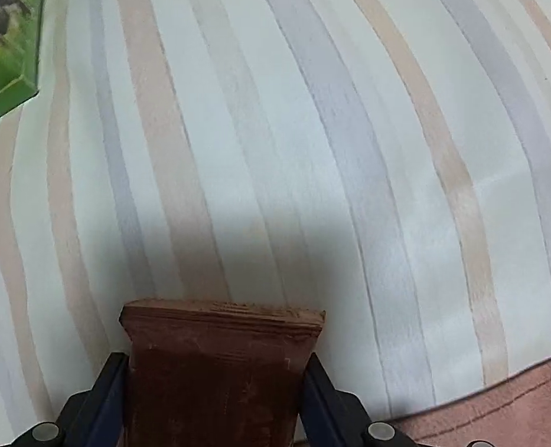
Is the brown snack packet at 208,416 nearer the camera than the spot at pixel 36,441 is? No.
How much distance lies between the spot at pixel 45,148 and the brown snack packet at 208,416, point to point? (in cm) Approx. 10.2 cm.
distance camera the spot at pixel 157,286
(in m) Approx. 0.102 m.
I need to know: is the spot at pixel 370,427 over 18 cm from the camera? No.
